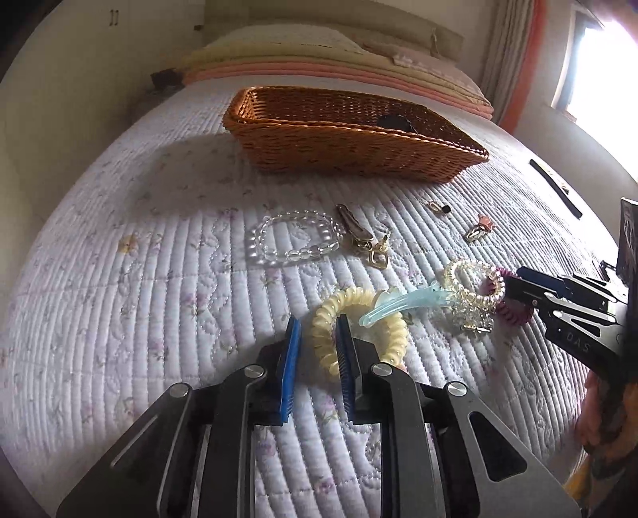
The distance from the camera to pixel column 327, row 386 is 11.1 centimetres.
Of the two, pixel column 309, row 285 and pixel column 260, row 403, the one nearest the camera is pixel column 260, row 403.
Going straight from pixel column 260, row 403 to pixel column 309, row 285 covers 8.8 centimetres.
The depth of pixel column 481, row 253 is 19.2 centimetres.
The estimated depth of pixel column 295, row 313 from the camera is 13.6 centimetres.
The distance of pixel column 457, row 371 from pixel column 276, row 338 is about 10.9 centimetres.
From the lens, pixel column 457, row 371 is about 12.0 centimetres away.
Measured from the camera, pixel column 276, row 338 is 12.5 centimetres away.
